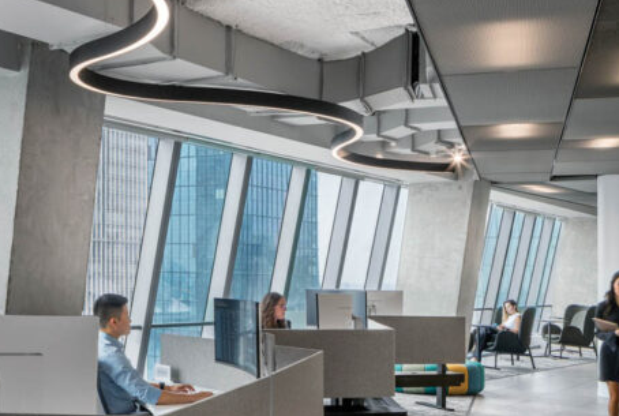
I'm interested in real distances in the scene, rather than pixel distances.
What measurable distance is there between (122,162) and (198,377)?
4.78m

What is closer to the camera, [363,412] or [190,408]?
[190,408]

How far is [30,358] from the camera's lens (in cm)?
248

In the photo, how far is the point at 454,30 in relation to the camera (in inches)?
188

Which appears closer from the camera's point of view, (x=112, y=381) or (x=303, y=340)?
(x=112, y=381)

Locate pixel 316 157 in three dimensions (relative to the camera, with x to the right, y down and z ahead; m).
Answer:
(0.07, -0.65, 11.62)

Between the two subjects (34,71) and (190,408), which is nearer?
(190,408)

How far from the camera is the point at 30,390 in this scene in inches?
97.4

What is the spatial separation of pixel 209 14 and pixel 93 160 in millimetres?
1472

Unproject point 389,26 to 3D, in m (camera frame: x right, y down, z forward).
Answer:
(0.62, -1.45, 7.26)

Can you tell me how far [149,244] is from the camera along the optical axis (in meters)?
9.86

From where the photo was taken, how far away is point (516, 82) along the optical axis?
599 centimetres

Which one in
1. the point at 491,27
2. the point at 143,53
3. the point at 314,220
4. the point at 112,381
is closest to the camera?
the point at 112,381

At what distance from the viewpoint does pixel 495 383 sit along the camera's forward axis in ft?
40.7

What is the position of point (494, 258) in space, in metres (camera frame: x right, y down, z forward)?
(4.38, 1.26, 21.36)

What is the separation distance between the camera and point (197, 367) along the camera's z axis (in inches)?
208

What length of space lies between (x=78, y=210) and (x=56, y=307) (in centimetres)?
80

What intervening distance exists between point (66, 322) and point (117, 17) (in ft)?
11.7

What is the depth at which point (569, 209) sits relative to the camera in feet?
65.2

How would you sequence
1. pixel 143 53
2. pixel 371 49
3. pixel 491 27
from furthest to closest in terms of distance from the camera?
pixel 371 49
pixel 143 53
pixel 491 27

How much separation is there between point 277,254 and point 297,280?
0.72 meters

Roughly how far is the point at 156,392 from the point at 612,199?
841cm

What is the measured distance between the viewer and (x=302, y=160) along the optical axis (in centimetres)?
1187
